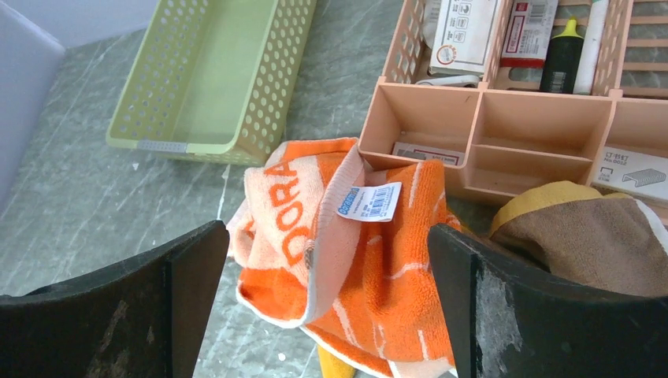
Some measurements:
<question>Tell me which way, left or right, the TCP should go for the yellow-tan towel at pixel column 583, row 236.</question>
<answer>right</answer>
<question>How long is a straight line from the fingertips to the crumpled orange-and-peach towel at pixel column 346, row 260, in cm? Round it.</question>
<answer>8 centimetres</answer>
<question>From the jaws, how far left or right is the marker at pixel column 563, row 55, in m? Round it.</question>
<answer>right: 0.21 metres</answer>
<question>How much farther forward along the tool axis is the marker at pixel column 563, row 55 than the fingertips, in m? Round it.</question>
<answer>0.20 metres</answer>
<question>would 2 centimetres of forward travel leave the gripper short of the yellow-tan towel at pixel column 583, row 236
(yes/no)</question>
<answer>yes</answer>
